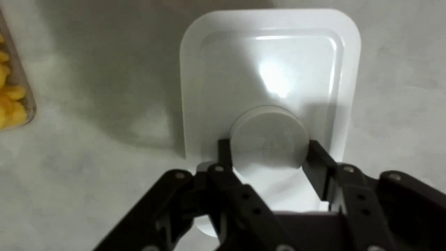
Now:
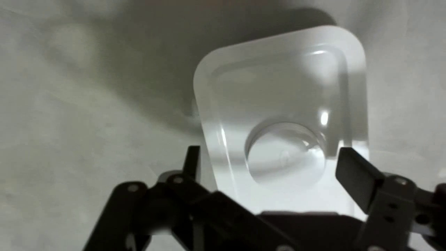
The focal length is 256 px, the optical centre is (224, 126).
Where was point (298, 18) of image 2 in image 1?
out of view
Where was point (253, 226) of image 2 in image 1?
on the gripper
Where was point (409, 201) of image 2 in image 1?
on the gripper
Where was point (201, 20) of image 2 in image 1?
out of view
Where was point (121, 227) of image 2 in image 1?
on the gripper
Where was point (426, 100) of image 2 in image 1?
out of view
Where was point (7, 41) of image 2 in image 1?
out of view
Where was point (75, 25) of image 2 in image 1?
out of view
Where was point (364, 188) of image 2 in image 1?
on the gripper
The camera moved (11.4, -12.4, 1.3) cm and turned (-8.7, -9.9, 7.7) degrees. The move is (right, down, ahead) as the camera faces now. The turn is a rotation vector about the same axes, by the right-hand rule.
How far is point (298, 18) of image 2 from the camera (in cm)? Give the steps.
In image 1: out of view, so can't triangulate
Depth by eye ~ 17.4 cm
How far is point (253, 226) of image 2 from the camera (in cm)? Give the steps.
In image 1: it moves with the camera, so can't triangulate
Depth by eye ~ 8.0 cm
